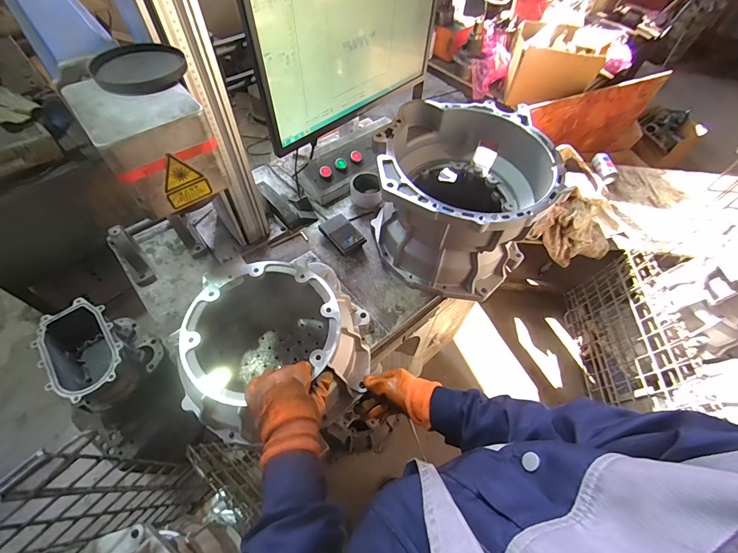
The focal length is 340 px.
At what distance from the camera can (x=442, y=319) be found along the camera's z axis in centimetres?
105.2

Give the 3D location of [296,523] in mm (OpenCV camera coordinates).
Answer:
(-71, 243, 335)

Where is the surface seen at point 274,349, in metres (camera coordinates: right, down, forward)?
(-0.182, 0.140, 0.652)

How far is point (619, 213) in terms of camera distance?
4.630ft

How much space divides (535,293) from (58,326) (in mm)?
1922

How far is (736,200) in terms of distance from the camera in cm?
109.7

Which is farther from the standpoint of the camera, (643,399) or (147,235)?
(643,399)

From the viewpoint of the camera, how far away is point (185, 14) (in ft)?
1.422

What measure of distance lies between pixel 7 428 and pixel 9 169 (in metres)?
0.947

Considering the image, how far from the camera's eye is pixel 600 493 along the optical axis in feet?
0.687

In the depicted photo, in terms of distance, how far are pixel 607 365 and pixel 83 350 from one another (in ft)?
5.657

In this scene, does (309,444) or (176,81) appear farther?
(309,444)

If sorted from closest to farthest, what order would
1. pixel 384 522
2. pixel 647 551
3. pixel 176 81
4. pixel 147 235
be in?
pixel 647 551 → pixel 384 522 → pixel 176 81 → pixel 147 235

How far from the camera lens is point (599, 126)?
1.900 meters

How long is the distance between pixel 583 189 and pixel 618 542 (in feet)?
4.487

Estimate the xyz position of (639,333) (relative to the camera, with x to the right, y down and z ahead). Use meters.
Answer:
(0.959, 0.204, 1.206)

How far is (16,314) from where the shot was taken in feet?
4.970

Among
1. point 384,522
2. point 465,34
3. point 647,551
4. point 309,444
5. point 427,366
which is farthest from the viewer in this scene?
point 465,34

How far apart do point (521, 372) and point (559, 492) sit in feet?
4.730

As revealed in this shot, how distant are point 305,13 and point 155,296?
0.598 metres

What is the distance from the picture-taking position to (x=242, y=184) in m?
0.668

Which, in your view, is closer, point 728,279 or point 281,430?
point 281,430

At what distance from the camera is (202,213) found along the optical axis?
0.835m
